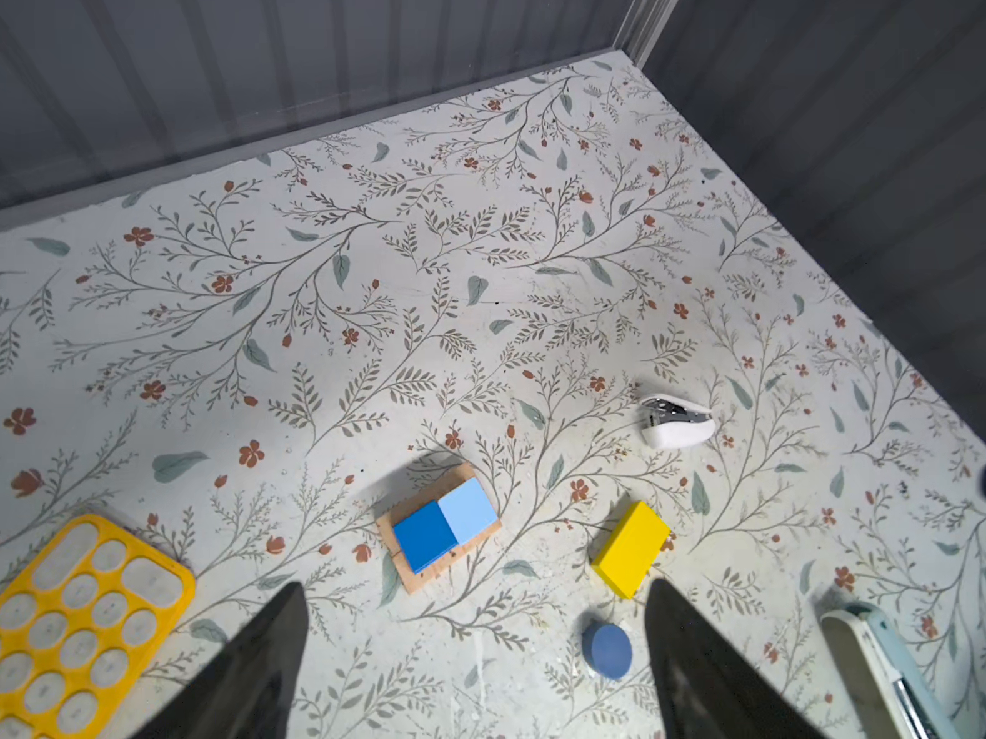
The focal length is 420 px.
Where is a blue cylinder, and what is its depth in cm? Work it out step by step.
Position in the image: (607, 650)
Edges: (581, 641), (631, 658)
Size in the image = sqrt((631 - 581)^2 + (658 - 641)^2) = 53 px
True size: about 3.4 cm
Distance = focal length * true size / size in the image = 420 * 3.4 / 53 = 26.9 cm
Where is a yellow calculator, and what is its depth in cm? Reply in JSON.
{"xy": [38, 625], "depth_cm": 22.8}
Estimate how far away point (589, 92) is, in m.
0.53
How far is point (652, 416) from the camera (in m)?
0.36
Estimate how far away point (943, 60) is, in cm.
38.5
